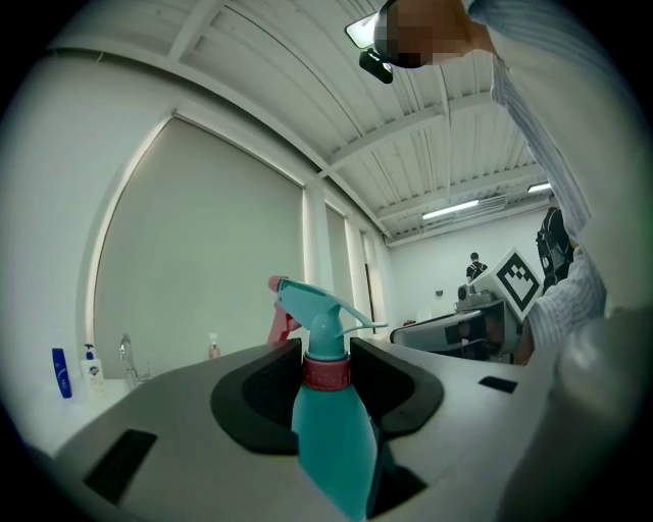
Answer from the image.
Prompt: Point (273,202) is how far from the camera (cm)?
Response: Roughly 140.7 cm.

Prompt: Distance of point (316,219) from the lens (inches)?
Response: Roughly 64.3 in.

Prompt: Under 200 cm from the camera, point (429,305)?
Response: No.

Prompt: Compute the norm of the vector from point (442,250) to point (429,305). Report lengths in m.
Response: Roughly 1.432 m.

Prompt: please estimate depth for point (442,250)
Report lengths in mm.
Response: Roughly 3355 mm.

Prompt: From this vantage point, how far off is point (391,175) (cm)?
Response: Roughly 216.0 cm.

